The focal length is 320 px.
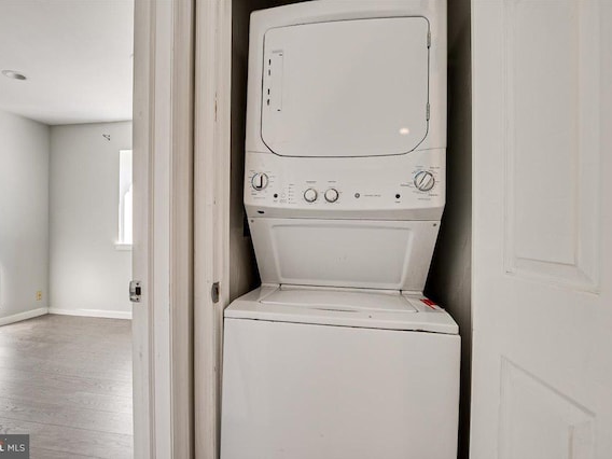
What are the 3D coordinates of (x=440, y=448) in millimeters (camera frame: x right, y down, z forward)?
(348, 570, 838)

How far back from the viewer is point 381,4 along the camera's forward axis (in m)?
1.05

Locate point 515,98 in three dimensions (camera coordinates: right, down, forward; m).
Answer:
(0.43, -0.27, 0.66)

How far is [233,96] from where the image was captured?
3.96 ft

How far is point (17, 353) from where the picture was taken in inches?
113

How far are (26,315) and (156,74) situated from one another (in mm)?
4633

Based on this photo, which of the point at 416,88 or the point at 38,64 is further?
the point at 38,64

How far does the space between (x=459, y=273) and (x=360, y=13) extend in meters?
0.93

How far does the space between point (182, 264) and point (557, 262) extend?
88 centimetres

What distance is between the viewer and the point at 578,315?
480 millimetres

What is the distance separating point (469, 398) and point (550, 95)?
2.72 ft

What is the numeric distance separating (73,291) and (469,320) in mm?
4900

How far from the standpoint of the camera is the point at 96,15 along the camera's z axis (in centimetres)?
207

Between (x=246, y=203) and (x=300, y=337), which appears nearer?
(x=300, y=337)

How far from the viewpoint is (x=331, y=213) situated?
1089 millimetres

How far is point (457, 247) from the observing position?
43.6 inches

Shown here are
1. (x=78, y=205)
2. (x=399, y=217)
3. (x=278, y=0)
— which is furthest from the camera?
(x=78, y=205)

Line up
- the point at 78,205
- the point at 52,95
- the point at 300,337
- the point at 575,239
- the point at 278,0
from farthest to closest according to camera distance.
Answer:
the point at 78,205
the point at 52,95
the point at 278,0
the point at 300,337
the point at 575,239

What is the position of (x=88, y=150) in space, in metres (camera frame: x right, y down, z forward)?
(-2.85, -1.04, 4.12)

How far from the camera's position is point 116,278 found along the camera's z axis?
4.09 metres

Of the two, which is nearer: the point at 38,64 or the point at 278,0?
the point at 278,0

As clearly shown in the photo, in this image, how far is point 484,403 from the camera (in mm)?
756

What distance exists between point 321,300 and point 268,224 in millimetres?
328
